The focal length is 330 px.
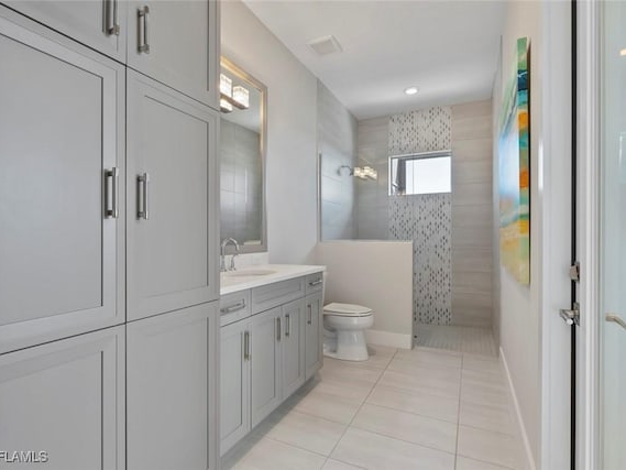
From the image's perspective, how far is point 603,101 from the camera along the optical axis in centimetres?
99

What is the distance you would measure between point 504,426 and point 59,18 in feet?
8.78

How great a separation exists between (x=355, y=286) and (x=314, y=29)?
2.45m

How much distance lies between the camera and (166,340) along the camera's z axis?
1195mm

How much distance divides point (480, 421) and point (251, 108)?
2.66 m

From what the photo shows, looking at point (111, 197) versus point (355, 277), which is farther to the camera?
point (355, 277)

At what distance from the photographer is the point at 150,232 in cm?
112

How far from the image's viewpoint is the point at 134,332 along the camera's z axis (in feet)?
3.52

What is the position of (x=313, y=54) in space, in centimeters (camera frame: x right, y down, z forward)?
(1, -171, 312)

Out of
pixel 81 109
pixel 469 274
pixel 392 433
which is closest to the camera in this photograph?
pixel 81 109

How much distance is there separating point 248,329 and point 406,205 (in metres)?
3.36

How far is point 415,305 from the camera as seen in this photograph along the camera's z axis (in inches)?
176

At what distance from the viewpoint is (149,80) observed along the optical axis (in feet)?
3.66

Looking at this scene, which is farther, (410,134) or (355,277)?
(410,134)

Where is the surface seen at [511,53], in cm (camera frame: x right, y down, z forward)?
(128, -117, 208)

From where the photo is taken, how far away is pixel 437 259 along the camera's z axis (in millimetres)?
4357

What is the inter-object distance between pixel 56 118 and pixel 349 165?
387cm

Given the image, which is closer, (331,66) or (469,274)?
(331,66)

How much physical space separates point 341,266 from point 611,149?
2769mm

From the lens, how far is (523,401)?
171 cm

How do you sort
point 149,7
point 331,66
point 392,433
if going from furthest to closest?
point 331,66 > point 392,433 > point 149,7

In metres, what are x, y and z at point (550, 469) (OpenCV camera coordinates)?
(0.87, 0.86, 1.18)

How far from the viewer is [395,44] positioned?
2.93m
